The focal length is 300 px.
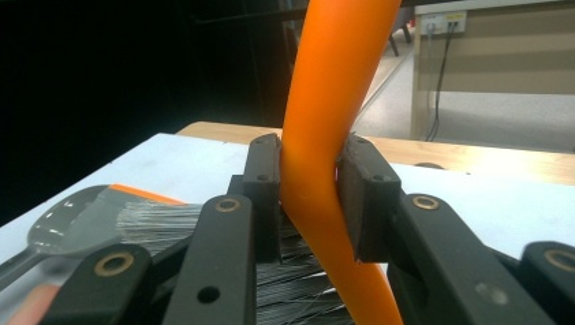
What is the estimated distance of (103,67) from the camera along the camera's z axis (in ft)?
3.71

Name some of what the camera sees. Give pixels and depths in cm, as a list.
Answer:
- dustpan [73, 220]: 42.5 cm

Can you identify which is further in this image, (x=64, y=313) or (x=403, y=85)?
(x=403, y=85)

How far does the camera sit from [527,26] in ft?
3.71

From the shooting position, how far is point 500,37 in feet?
3.92

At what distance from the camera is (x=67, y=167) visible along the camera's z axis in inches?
41.03

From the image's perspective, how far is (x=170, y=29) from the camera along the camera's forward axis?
1.42m

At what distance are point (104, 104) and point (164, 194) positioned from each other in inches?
36.11

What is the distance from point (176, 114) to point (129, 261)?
1564mm

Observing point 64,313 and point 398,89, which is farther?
point 398,89

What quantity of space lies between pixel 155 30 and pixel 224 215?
4.987 feet

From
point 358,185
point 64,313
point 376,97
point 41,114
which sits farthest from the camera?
point 376,97

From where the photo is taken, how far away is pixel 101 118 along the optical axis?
114.5cm

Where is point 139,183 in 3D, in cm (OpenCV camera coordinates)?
(-24.5, 3.5, 49.1)

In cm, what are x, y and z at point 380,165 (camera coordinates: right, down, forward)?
(2.6, 0.1, 8.3)

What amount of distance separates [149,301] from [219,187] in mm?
390

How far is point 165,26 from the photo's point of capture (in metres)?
1.39

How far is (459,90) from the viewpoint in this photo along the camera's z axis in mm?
1378
